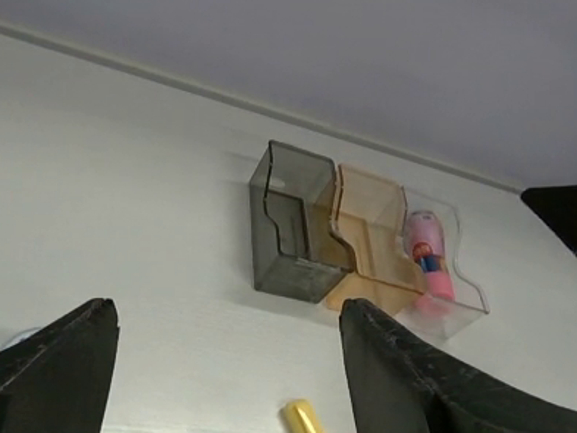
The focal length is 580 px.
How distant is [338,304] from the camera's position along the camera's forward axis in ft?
1.92

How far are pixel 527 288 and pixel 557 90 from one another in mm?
287

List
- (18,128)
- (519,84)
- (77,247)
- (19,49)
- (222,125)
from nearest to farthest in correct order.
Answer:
(77,247), (18,128), (19,49), (222,125), (519,84)

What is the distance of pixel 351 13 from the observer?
719 mm

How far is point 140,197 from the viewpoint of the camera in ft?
1.87

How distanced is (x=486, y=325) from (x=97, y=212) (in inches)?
18.17

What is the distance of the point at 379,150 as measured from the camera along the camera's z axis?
845 millimetres

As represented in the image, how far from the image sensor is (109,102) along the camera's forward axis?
644 millimetres

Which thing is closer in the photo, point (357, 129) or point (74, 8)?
point (74, 8)

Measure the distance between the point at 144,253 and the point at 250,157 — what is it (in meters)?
0.21

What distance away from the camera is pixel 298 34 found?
730 millimetres

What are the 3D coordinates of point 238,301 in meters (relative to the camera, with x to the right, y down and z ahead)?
(-0.048, 0.081, 0.540)

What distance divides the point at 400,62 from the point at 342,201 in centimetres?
22.0

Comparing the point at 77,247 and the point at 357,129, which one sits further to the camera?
the point at 357,129

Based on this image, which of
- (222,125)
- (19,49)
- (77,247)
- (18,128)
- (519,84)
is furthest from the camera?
(519,84)

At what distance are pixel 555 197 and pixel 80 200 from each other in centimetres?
42.7

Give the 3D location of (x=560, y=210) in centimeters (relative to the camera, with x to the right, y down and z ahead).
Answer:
(23.0, -0.4, 50.3)

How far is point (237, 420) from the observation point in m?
0.46

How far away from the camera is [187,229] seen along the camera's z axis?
570 mm

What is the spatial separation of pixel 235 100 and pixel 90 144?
0.24m

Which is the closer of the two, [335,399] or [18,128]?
[335,399]

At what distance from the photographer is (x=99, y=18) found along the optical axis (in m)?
0.68

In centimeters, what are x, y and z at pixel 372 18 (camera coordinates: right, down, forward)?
(10.2, -24.3, 72.7)
